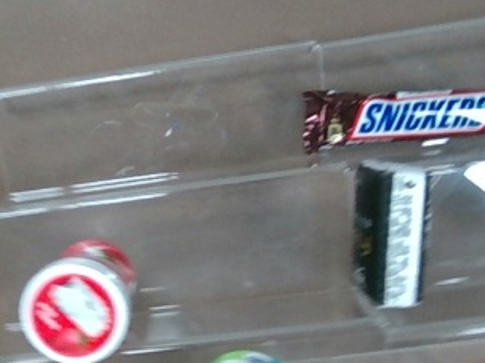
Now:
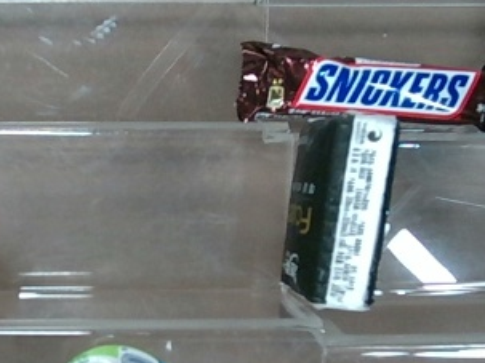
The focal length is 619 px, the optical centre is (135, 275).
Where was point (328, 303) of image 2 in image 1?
[387, 304]
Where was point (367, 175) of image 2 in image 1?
[407, 212]
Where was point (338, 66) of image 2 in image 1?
[383, 103]
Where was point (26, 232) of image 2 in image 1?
[149, 256]
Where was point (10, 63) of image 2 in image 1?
[121, 128]
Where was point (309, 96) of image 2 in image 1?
[362, 130]
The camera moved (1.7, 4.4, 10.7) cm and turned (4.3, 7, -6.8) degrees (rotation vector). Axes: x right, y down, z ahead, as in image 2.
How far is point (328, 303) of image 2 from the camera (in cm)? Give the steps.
Same point in image 1: (387, 304)
Lens distortion: small
Corrected for the turn = (387, 304) rotated by (-4.3, -7, 6.8) degrees = (297, 373)
Disparity in y = 373 − 303 = 70 px
Pixels from centre = 373 − 275 = 98 px
Depth = (focal length × move down − pixels from centre × move ahead) ÷ disparity = (619 × 4.4 − 98 × 10.7) ÷ 70 = (2723.6 − 1048.6) ÷ 70 = 1675 ÷ 70 = 23.9 cm
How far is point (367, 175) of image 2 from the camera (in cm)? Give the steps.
Same point in image 1: (407, 212)
Lens distortion: small
Corrected for the turn = (407, 212) rotated by (-4.3, -7, 6.8) degrees = (323, 287)
Disparity in y = 287 − 175 = 112 px
Pixels from centre = 287 − 275 = 12 px
Depth = (focal length × move down − pixels from centre × move ahead) ÷ disparity = (619 × 4.4 − 12 × 10.7) ÷ 112 = (2723.6 − 128.4) ÷ 112 = 2595.2 ÷ 112 = 23.2 cm
